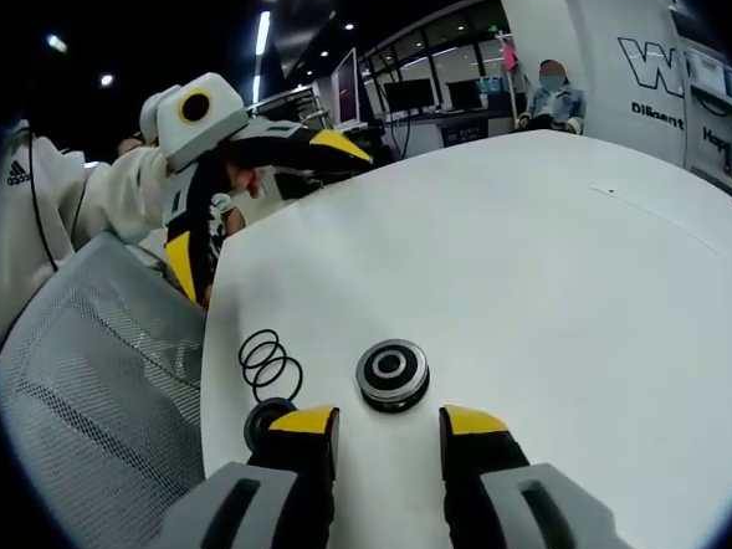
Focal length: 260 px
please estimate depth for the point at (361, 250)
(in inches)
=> Roughly 11.8 in from the viewpoint.
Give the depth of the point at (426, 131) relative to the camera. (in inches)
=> It's 73.5 in away.
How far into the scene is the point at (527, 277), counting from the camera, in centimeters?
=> Approximately 18.9 cm.
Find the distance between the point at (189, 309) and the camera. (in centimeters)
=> Roughly 28.4 cm.
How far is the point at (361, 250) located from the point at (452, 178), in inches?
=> I get 9.8 in.
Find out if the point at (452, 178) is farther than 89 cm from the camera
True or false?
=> false
